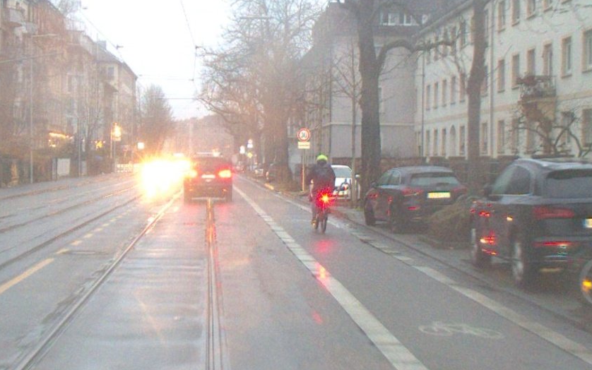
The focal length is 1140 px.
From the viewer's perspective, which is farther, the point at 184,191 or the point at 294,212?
the point at 294,212

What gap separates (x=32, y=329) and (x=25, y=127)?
60839 mm

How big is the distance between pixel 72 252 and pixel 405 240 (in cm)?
746

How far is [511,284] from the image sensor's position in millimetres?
15978

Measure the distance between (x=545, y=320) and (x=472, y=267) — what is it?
5297 mm

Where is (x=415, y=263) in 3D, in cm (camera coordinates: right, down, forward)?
(195, 122, 1884)

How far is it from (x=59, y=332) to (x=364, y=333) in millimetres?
2827

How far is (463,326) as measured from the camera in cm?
1162

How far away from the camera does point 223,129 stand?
2203 inches

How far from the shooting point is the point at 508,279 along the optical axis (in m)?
16.5

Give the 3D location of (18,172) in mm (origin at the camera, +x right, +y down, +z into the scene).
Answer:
(-15917, -656, 64607)

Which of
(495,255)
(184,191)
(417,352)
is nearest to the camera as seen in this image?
(417,352)

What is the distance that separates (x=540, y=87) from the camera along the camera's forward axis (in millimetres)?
52670

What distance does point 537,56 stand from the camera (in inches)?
2078

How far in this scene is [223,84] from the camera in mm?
55839

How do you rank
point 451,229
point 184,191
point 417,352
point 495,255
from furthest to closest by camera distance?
point 184,191
point 451,229
point 495,255
point 417,352

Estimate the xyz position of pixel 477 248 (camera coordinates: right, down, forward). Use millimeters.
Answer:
(2901, 971, 18534)

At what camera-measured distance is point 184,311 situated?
1177 centimetres

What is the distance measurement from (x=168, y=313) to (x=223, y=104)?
44.7 metres

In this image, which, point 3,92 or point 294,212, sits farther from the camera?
point 3,92

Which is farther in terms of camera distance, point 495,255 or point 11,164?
point 11,164

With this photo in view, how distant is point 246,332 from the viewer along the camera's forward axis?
35.2 feet

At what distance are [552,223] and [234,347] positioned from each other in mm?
6301
